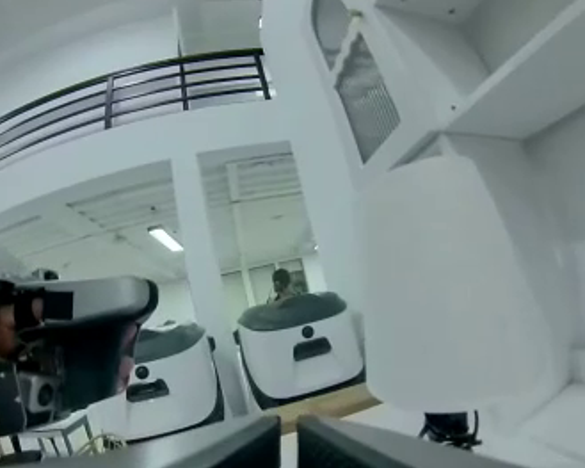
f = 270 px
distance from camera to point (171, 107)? Approx. 2.39m
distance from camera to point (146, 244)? Approx. 3.76m
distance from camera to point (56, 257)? Approx. 3.35m
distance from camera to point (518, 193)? Approx. 0.40m
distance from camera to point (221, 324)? Approx. 1.76m
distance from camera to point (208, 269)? Approx. 1.87m
